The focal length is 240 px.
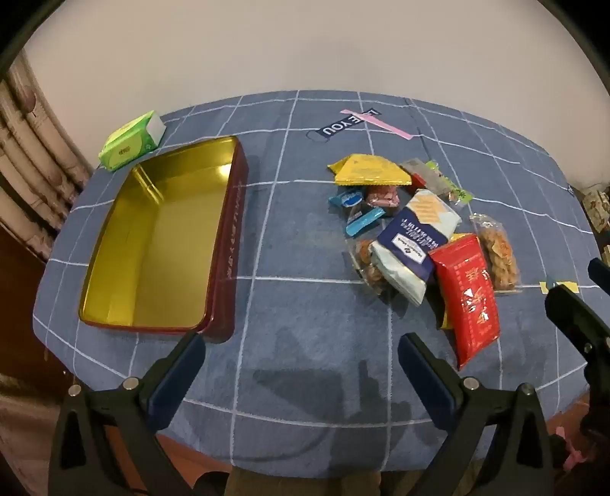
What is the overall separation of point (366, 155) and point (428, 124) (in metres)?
0.223

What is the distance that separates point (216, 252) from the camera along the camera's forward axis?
6.94 inches

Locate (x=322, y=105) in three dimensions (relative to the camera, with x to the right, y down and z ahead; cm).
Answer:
(4.1, -29.5, 36.3)

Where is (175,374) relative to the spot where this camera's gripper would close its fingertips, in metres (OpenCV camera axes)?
(-0.048, 0.008, -0.058)

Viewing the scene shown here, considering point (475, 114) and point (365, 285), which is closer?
point (365, 285)

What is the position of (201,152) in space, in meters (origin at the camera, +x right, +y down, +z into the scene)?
(-0.135, -0.149, 0.269)

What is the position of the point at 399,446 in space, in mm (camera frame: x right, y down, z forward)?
(81, 150, 135)

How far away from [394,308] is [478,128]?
0.465 m

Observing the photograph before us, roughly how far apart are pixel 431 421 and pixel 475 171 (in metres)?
0.342

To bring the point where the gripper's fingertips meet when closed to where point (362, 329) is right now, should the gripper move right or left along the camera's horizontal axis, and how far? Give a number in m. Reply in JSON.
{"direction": "right", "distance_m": 0.052}

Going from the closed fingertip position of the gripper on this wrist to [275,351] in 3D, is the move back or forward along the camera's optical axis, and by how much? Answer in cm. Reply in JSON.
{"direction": "forward", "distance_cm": 5.4}

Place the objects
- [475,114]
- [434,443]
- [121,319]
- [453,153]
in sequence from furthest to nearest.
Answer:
[475,114] → [453,153] → [121,319] → [434,443]

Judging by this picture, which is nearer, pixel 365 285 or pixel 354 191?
pixel 365 285

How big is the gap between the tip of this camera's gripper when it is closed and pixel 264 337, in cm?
7.4

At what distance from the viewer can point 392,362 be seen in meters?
0.171

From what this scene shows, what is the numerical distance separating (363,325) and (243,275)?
0.120 m

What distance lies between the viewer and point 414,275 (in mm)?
163

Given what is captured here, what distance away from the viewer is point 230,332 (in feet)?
0.623

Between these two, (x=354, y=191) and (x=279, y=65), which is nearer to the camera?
(x=354, y=191)

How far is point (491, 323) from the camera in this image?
0.510 feet

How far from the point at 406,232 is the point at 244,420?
0.206 metres

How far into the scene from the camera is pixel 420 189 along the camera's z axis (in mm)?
217

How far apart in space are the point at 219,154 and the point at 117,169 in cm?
30.1

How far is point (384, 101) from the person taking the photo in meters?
0.367

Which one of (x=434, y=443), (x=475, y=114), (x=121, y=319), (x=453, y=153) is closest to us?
(x=434, y=443)

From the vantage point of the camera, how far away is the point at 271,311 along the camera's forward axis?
0.202 m

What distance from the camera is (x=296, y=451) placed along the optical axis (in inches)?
5.53
